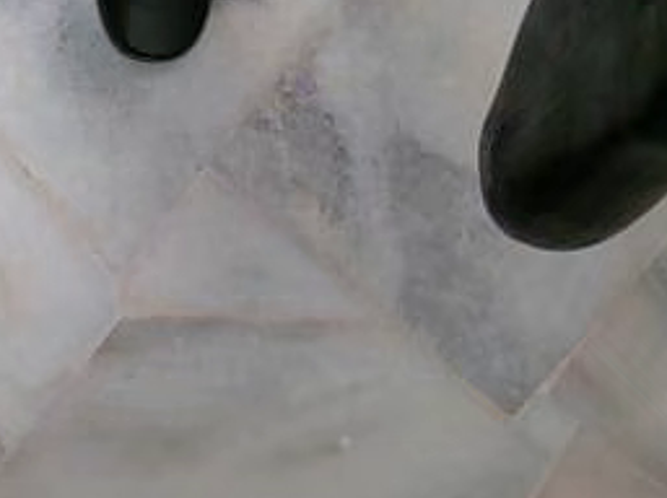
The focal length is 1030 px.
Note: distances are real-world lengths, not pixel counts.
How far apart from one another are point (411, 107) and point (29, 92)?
0.241m

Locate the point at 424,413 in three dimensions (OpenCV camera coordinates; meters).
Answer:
(0.059, 0.110, 0.705)

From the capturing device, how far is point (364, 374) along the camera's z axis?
2.271ft

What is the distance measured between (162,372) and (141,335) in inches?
1.08

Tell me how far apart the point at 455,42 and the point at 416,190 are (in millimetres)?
96

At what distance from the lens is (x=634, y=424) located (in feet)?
2.448

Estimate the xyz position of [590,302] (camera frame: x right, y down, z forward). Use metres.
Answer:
(0.169, 0.037, 0.729)

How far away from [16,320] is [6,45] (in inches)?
6.67

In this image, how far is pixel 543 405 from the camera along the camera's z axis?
728 millimetres

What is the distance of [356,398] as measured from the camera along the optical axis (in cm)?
69.2

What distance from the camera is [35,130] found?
62.5 centimetres

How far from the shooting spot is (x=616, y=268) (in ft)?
2.400

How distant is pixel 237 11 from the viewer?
651mm

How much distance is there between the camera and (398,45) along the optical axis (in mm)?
678

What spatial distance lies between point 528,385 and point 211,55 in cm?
30.4

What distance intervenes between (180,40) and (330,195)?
13.6 cm

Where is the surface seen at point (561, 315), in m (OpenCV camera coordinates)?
(0.150, 0.045, 0.725)

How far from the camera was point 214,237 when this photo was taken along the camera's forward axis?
65.8 centimetres
